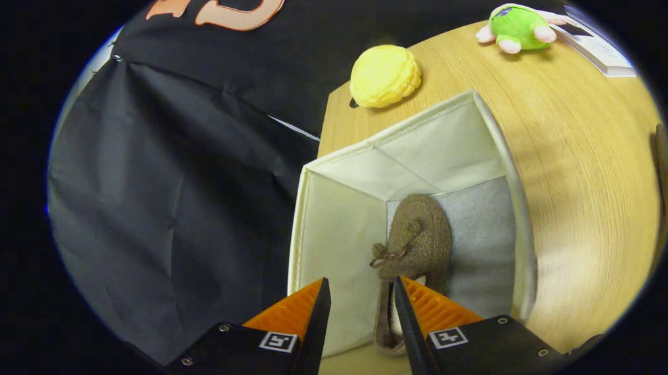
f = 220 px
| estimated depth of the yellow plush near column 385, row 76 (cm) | 35.1 |
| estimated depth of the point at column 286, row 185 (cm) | 97.0 |
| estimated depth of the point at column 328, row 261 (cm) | 22.9 |
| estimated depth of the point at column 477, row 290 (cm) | 19.1 |
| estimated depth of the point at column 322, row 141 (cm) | 63.5 |
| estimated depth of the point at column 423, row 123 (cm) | 14.9 |
